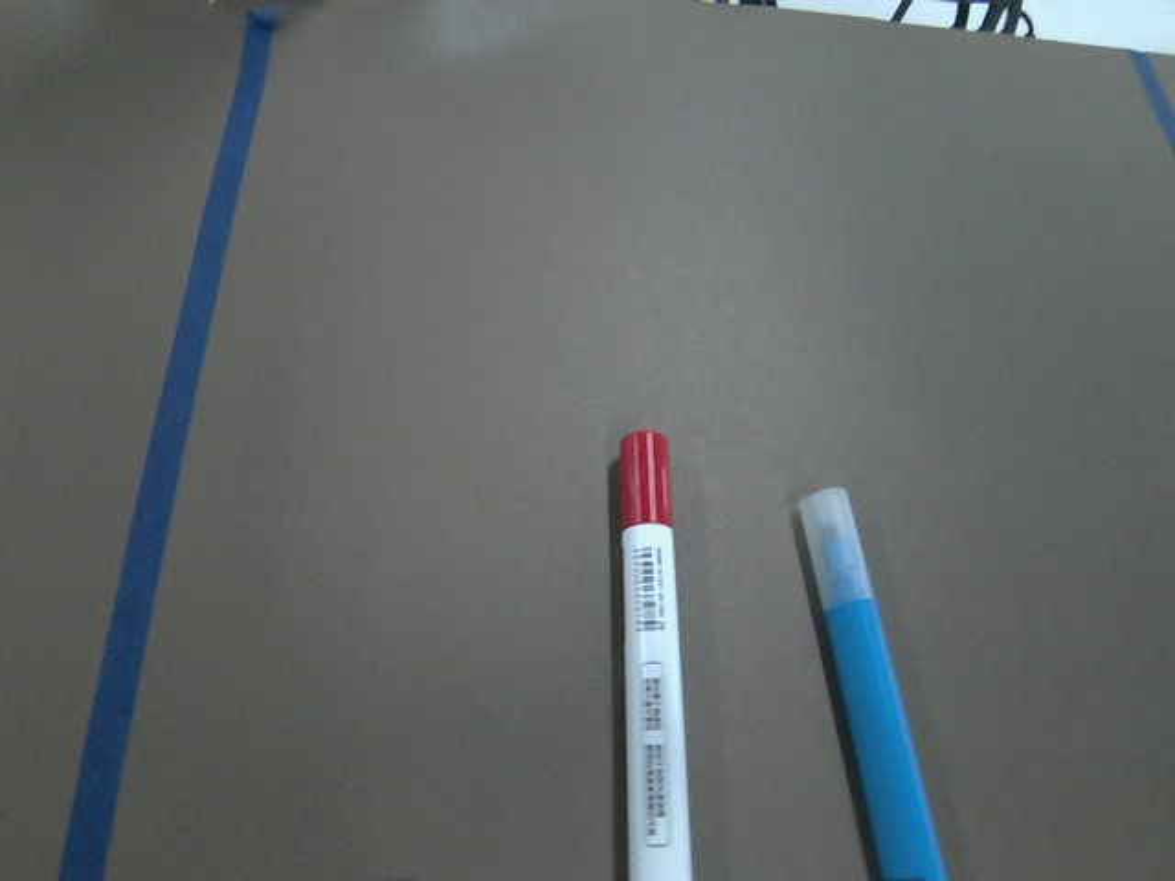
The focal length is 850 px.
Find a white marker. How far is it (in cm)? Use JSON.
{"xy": [654, 711], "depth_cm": 23.6}
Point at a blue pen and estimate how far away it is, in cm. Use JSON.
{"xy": [904, 836], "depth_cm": 22.9}
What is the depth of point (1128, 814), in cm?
25.9
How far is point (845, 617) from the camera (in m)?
0.26
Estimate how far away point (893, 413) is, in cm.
31.7
